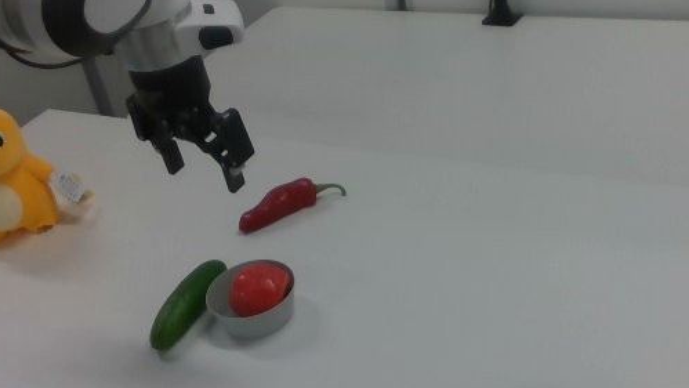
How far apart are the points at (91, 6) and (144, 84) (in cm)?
15.3
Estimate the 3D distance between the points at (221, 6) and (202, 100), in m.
0.099
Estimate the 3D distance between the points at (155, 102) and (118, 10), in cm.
14.8
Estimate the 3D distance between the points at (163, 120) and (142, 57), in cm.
10.3
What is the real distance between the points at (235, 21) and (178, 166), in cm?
22.7
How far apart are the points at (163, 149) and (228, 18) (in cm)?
20.3
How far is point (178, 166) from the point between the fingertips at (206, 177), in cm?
4.3
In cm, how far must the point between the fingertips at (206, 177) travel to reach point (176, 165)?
4.4
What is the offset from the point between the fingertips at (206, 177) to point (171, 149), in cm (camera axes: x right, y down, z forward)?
-4.1, -3.2, 0.3
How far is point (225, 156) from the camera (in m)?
0.906
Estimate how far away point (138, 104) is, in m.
0.928
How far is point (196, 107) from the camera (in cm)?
87.4
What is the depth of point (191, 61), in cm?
85.5
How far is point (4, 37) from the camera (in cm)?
73.6
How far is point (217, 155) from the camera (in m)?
0.904
